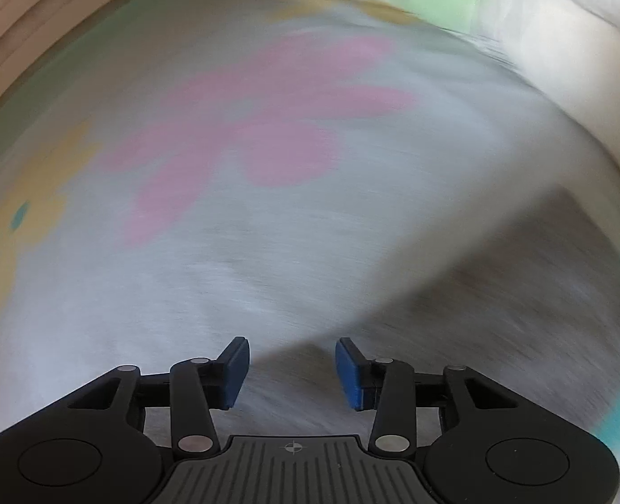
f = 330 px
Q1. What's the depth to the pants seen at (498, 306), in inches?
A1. Approx. 6 inches

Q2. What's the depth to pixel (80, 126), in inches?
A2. Approx. 13 inches

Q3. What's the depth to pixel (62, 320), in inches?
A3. Approx. 8 inches

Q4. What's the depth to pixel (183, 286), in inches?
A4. Approx. 8 inches

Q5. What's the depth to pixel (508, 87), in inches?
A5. Approx. 8 inches

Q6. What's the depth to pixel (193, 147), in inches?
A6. Approx. 10 inches

